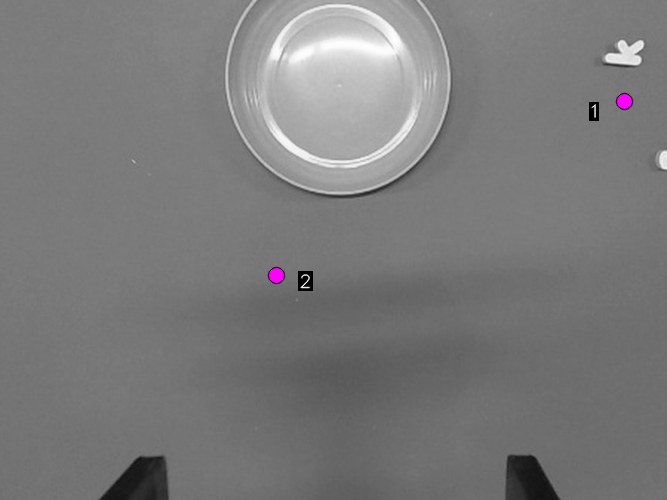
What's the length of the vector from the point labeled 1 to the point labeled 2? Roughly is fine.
approx. 37 centimetres

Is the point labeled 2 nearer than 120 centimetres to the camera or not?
yes

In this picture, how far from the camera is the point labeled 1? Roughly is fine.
approx. 51 centimetres

